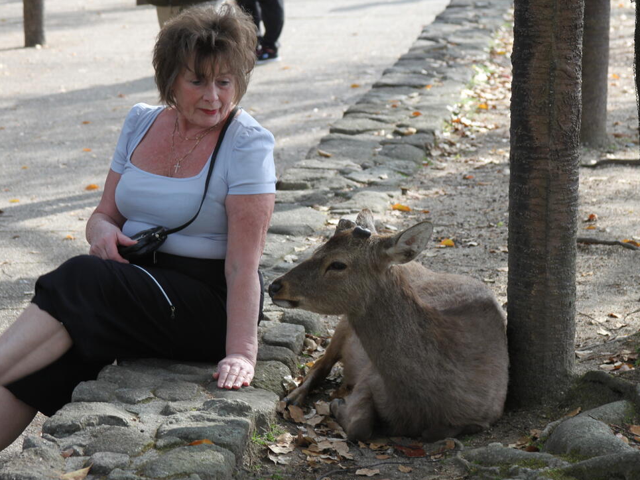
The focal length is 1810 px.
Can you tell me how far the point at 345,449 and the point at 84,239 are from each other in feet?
18.9

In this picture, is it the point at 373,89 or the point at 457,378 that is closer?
the point at 457,378

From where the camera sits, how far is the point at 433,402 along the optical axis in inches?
330

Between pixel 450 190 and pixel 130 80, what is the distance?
8.98 metres

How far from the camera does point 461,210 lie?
1468 cm

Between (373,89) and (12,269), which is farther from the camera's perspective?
(373,89)

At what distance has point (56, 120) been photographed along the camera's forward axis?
2046 cm

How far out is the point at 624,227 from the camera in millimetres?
13394

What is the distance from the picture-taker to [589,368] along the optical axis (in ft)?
30.2

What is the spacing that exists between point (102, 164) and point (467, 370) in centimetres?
951

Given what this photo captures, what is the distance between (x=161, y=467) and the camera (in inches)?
262

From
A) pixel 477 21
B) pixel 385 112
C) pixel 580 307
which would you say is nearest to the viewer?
pixel 580 307

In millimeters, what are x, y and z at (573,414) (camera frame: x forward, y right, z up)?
(8290, 1160, -797)

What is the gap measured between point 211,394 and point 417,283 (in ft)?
6.32

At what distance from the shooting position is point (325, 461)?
26.3 ft

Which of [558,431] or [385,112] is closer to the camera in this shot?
[558,431]

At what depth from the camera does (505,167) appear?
55.4ft

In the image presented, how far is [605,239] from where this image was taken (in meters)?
12.8

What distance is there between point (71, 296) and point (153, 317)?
58cm

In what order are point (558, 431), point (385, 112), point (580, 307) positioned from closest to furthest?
point (558, 431), point (580, 307), point (385, 112)

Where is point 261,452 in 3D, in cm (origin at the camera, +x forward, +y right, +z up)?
(782, -25, -92)

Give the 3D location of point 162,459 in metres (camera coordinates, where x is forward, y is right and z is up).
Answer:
(6.76, -0.59, -0.82)

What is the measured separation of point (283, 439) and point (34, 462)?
172cm
